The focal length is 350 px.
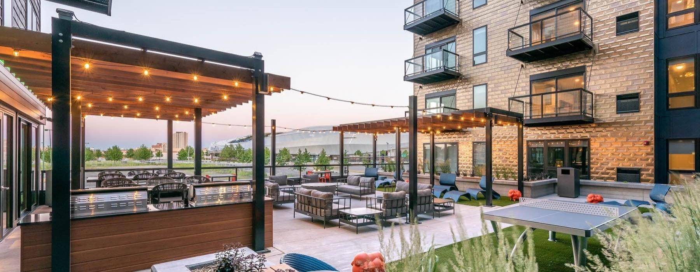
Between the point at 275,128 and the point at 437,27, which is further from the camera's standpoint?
the point at 437,27

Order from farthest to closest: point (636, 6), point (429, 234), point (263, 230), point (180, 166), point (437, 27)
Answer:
point (437, 27), point (180, 166), point (636, 6), point (429, 234), point (263, 230)

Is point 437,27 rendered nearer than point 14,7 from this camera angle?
No

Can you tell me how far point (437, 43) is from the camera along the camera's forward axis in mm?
15852

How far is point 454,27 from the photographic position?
599 inches

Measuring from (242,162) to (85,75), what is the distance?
1174cm

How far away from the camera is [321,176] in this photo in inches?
544

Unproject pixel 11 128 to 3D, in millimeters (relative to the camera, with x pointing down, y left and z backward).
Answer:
(-131, 6171, -6297)

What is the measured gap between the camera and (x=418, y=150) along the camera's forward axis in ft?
54.3

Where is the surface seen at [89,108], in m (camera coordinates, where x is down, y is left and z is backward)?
(-0.70, 6.75, -8.95)

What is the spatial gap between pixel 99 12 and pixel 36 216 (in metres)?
2.52

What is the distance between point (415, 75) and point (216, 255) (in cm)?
1333

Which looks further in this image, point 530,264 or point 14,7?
point 14,7

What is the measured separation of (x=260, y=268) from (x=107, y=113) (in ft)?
31.7

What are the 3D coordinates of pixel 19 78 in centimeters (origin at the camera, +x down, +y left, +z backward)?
(-89, 510, -534)

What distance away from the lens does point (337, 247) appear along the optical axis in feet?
17.8

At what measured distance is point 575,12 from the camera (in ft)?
37.4

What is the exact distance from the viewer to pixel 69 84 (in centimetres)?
377

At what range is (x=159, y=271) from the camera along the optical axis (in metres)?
3.02

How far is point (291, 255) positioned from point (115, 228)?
8.39ft

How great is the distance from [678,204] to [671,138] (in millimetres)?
11421

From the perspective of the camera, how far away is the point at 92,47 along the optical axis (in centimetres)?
408

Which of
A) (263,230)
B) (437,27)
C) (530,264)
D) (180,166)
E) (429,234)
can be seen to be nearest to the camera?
(530,264)
